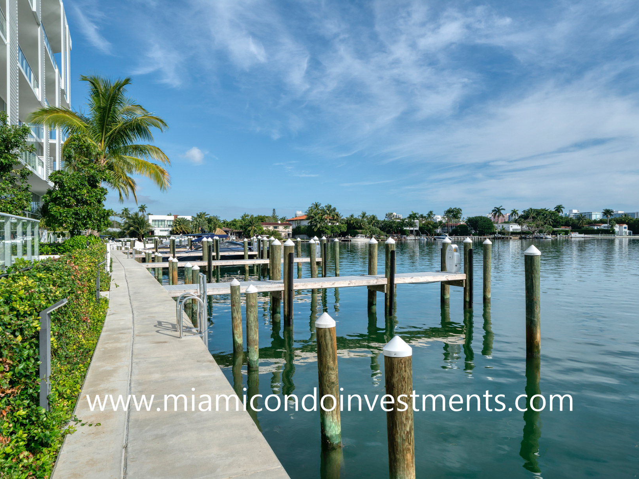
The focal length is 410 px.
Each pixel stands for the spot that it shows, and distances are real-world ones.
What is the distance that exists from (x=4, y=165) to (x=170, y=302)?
8682 millimetres

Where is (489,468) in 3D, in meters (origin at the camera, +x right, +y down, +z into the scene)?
(2.46, 3.33, 5.89)

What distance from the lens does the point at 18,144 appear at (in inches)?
608

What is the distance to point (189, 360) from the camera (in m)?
6.89

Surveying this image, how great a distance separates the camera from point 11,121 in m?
18.6

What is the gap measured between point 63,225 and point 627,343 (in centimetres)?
2191

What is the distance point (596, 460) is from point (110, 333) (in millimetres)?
8923

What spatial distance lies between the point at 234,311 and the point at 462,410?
5.85 m

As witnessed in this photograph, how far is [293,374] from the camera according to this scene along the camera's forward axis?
404 inches

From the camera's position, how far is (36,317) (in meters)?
3.66

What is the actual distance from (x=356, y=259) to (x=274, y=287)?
32771mm

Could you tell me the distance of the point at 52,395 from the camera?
4.07 m

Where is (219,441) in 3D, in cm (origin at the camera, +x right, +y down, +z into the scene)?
(-102, 206, 422)

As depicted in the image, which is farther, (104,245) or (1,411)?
(104,245)

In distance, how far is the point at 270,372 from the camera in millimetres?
10433

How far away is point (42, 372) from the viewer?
3690 mm

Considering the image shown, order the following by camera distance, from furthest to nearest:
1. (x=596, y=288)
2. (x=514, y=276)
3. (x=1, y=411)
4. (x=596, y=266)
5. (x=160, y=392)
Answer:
(x=596, y=266), (x=514, y=276), (x=596, y=288), (x=160, y=392), (x=1, y=411)

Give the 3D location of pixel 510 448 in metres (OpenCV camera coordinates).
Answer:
(3.03, 3.32, 6.43)

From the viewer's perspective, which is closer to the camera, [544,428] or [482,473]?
[482,473]

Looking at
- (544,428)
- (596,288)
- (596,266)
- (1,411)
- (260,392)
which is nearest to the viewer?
(1,411)

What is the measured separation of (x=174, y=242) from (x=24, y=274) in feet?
90.5

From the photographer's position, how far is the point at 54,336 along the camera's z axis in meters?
4.31

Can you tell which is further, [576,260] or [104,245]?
[576,260]
